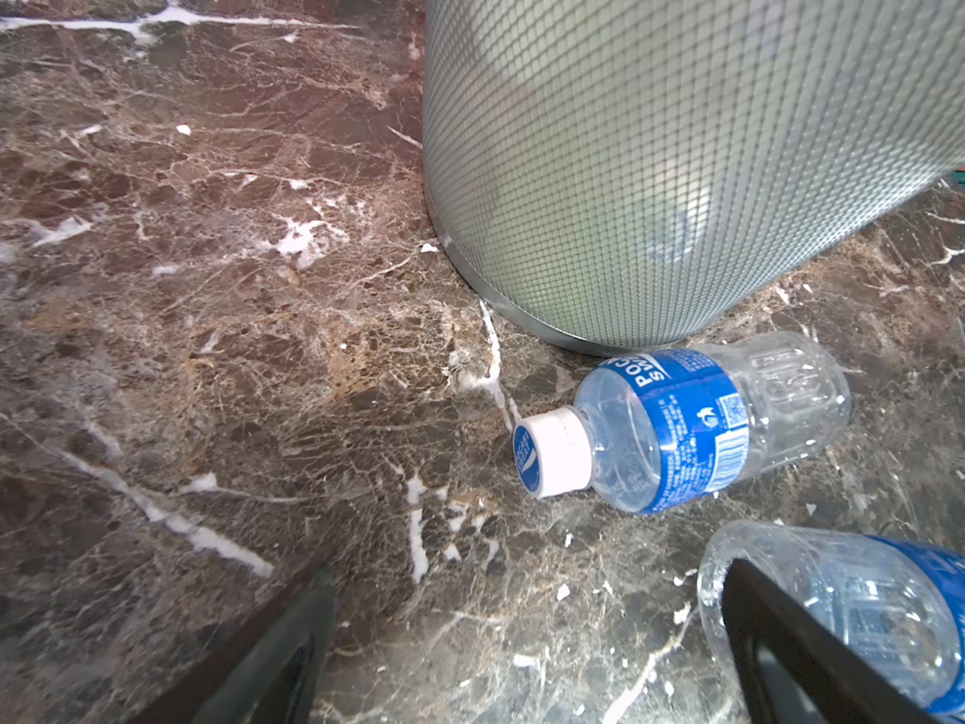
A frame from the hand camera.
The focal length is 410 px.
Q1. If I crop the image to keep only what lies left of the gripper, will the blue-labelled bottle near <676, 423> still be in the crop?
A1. no

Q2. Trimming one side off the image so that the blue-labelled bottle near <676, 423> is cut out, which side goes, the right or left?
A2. right

